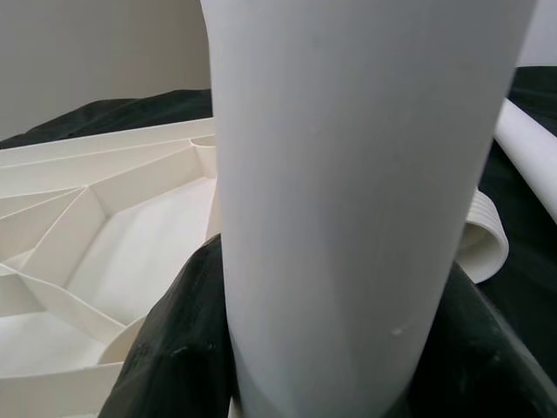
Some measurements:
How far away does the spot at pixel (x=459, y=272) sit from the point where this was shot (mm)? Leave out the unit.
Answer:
68
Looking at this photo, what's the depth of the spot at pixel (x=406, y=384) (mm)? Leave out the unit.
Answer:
62
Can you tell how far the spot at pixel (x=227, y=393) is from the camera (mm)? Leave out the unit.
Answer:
63
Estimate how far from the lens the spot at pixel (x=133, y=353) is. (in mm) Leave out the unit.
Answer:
59
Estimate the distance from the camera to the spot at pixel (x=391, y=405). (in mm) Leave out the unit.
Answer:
62
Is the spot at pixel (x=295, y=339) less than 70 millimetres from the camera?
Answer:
yes
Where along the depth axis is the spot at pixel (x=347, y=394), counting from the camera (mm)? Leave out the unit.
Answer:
57
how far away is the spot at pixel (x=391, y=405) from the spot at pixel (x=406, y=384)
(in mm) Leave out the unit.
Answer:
5
